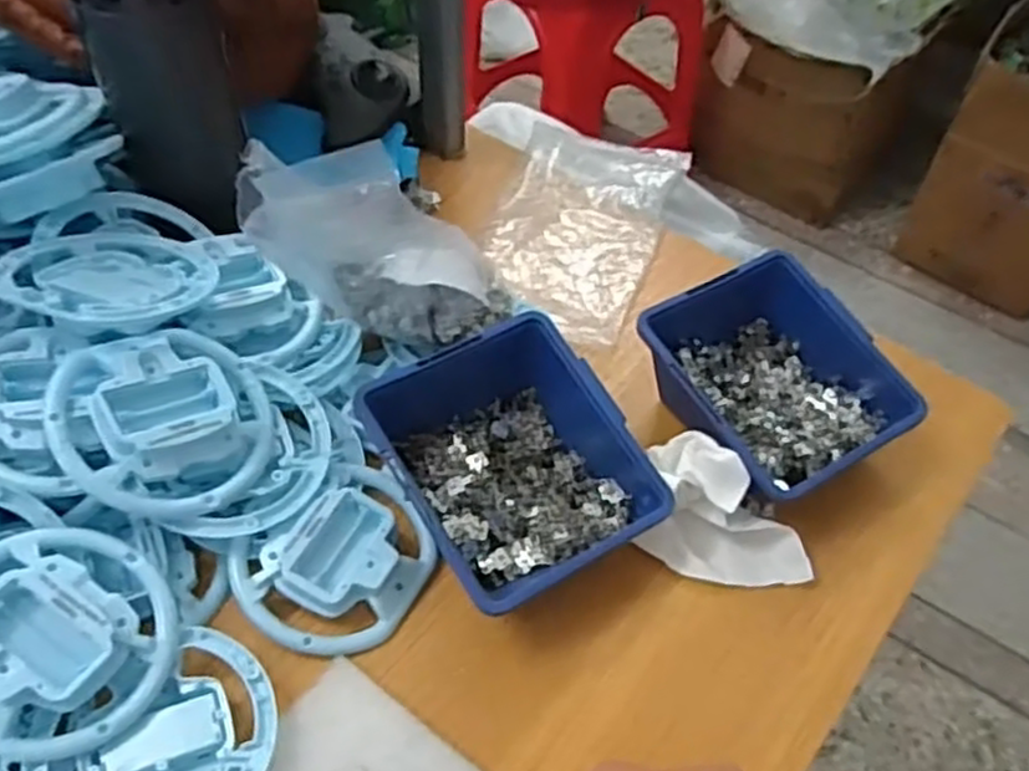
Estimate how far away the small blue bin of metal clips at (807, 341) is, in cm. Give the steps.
Edges: (690, 288), (844, 473)
True size ≈ 14.3 cm
Size in the image = √((844 − 690)² + (473 − 288)²) = 241 px
Focal length ≈ 870 px
Depth = focal length × true size ÷ size in the image = 870 × 14.3 ÷ 241 = 51.6 cm
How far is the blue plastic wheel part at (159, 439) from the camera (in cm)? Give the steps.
Edges: (43, 427), (274, 427)
True size ≈ 11.7 cm
Size in the image = 274 − 43 = 231 px
Depth = focal length × true size ÷ size in the image = 870 × 11.7 ÷ 231 = 44.1 cm
